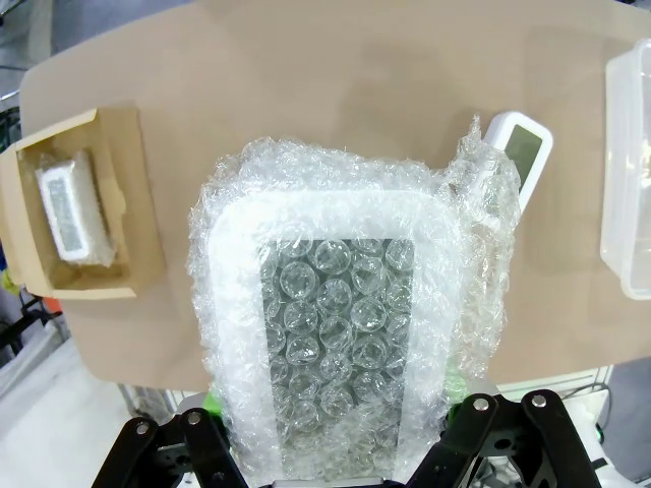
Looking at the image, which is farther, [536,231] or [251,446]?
[536,231]

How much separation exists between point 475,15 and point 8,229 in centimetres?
80.6

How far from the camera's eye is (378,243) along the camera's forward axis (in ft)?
0.285

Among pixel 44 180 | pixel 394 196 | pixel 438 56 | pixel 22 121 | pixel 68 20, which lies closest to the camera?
pixel 394 196

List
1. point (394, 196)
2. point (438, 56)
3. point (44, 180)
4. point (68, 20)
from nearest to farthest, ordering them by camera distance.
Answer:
point (394, 196), point (438, 56), point (44, 180), point (68, 20)

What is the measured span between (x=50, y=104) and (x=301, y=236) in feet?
2.009

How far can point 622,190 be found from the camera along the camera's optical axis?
0.358m

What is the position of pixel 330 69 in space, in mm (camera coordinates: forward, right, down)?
(405, 2, -215)

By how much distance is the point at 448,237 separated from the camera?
3.44 inches

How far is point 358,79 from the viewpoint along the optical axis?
16.01 inches

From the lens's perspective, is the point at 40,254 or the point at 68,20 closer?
the point at 40,254

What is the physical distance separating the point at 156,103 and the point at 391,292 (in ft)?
1.545

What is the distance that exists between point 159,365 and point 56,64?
53.9cm

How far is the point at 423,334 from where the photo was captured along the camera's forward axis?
94 millimetres

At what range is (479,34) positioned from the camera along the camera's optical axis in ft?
1.217

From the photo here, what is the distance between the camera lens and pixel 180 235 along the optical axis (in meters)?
0.492

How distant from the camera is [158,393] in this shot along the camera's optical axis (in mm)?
1705

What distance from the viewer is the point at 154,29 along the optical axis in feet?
1.308

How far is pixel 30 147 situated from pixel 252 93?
0.351 metres

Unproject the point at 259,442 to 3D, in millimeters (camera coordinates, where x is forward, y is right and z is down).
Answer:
(102, -21, 59)

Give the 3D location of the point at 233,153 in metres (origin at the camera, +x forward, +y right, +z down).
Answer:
(0.448, -0.121, -0.123)

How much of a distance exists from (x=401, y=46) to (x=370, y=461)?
1.396 ft

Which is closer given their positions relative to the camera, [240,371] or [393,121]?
[240,371]
